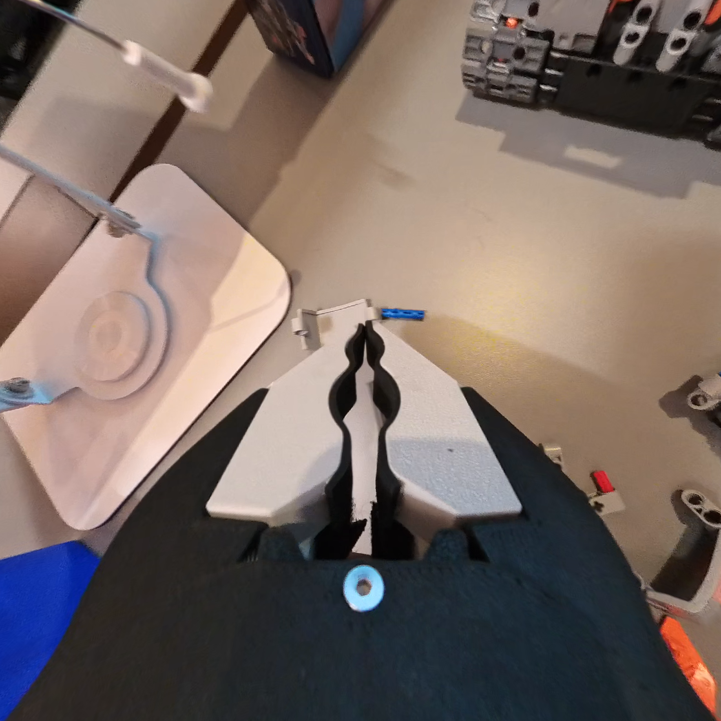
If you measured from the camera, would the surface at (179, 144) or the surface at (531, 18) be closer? the surface at (531, 18)
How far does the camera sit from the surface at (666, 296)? approximately 15.1 centimeters
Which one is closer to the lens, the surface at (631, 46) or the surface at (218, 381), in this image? the surface at (631, 46)
